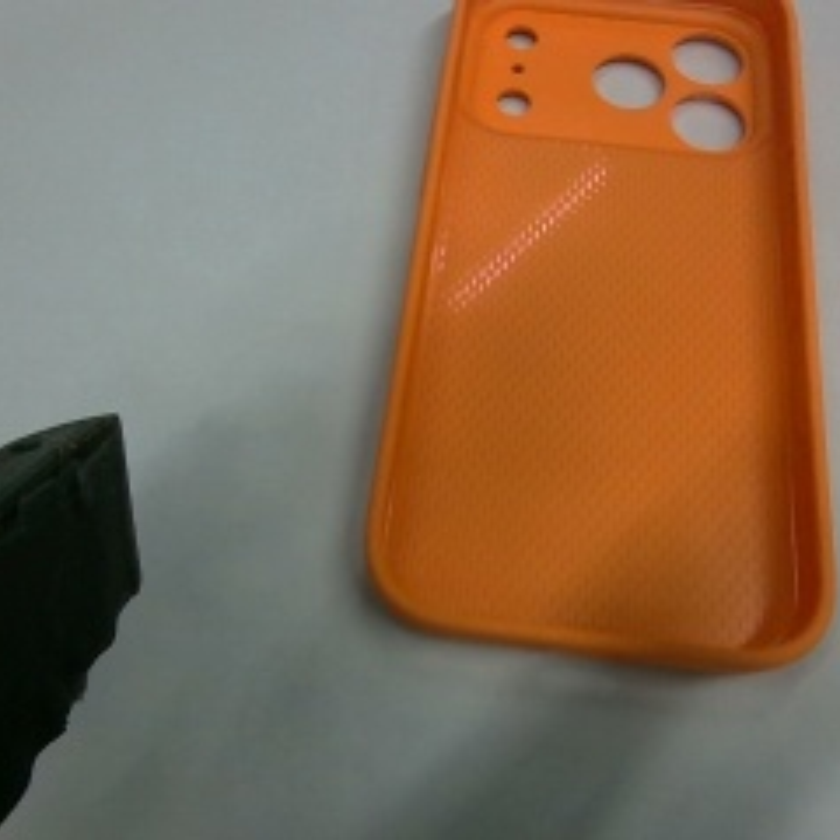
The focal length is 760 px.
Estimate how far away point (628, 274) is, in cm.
15.3
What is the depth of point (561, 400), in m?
0.14
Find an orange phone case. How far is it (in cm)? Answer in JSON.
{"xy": [600, 498], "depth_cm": 13.5}
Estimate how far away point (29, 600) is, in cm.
6.8
